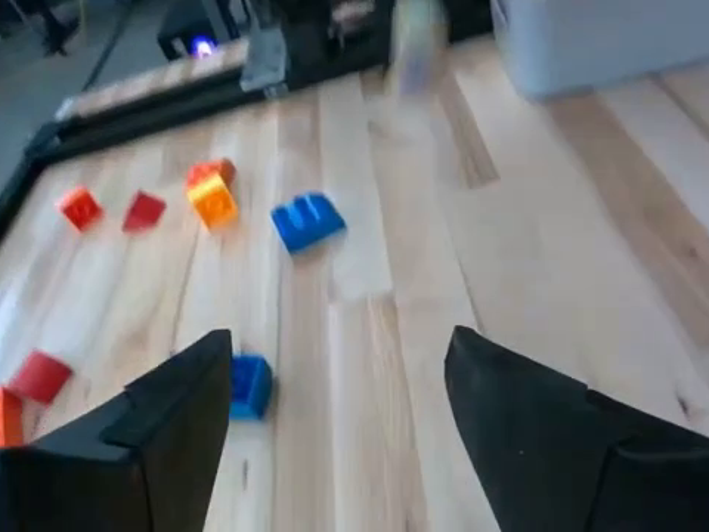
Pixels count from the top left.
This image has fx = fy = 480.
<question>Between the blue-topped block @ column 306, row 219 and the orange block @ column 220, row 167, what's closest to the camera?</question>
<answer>The blue-topped block</answer>
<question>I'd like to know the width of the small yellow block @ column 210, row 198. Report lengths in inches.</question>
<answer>1.2 in</answer>
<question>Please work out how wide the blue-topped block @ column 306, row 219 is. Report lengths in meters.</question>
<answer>0.045 m</answer>
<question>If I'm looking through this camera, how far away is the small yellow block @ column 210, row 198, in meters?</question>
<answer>0.400 m</answer>
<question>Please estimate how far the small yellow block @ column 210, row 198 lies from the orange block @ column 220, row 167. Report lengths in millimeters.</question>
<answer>50 mm</answer>
